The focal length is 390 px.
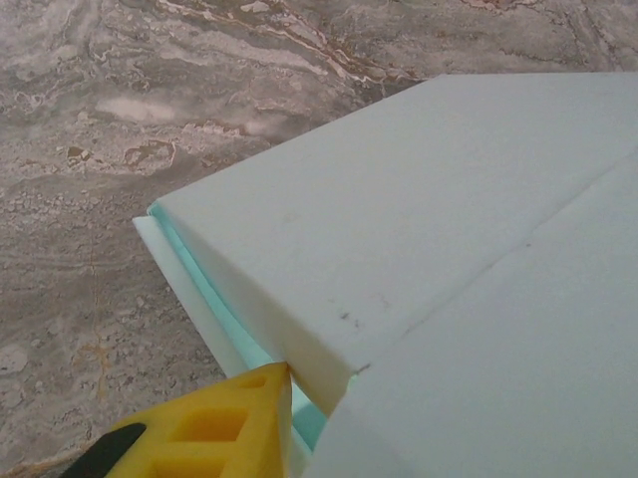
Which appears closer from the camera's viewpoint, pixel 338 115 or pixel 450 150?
pixel 450 150

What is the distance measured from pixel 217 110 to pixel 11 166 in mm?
89

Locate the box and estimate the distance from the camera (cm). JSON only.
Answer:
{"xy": [419, 229], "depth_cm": 8.6}

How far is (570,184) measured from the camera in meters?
0.087

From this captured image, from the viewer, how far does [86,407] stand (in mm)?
135

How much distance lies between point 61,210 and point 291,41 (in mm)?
149

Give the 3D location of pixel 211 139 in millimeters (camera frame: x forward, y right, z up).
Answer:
(185, -53, 47)

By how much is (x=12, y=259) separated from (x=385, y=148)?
0.469ft

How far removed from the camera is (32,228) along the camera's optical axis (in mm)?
151

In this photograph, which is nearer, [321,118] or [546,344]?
[546,344]

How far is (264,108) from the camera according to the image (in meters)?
0.200

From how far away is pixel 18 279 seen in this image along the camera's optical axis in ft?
0.470

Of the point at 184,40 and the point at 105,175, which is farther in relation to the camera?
the point at 184,40

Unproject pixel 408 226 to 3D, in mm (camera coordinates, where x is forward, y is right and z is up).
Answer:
(88, 19, 3)

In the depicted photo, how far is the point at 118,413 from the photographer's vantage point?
0.136m

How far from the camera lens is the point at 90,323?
14.4cm

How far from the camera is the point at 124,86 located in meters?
0.184

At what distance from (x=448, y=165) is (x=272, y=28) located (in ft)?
0.541
